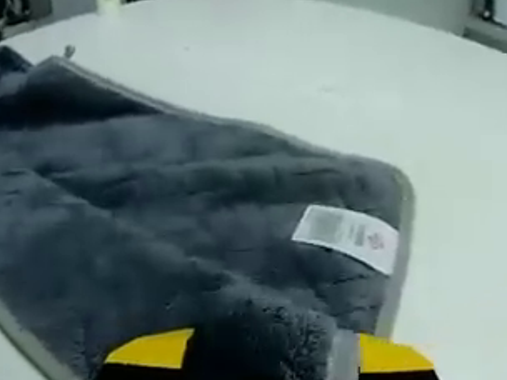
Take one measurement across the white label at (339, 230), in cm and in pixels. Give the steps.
Real size ≈ 5.3 cm
Endpoints: (301, 216), (398, 253)
Size in the image = √((398 - 301)² + (253 - 216)²) = 104 px
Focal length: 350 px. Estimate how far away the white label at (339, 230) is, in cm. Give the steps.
Depth = focal length · real size / size in the image = 350 · 5.3 / 104 = 17.8 cm
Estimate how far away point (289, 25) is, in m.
0.588
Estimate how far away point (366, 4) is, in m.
2.275
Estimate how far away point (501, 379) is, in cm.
10.7
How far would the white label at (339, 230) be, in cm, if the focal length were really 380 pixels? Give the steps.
Depth = focal length · real size / size in the image = 380 · 5.3 / 104 = 19.4 cm
